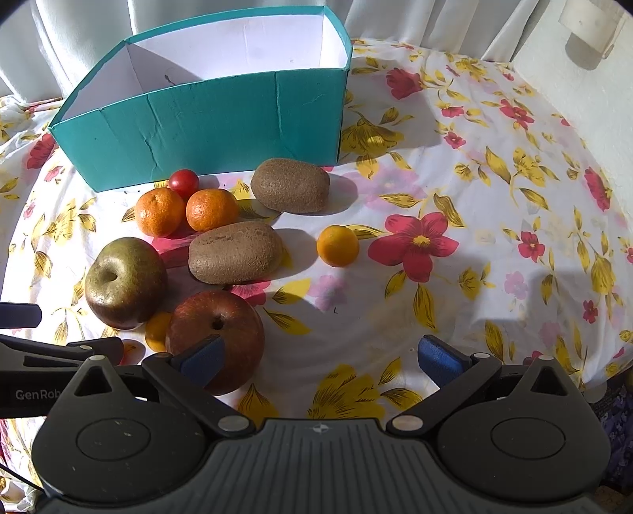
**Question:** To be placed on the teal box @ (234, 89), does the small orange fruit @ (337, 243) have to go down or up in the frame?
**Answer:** up

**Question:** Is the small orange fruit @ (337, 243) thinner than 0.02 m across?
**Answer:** nope

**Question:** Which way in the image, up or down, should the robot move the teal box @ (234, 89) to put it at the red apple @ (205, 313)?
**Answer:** down

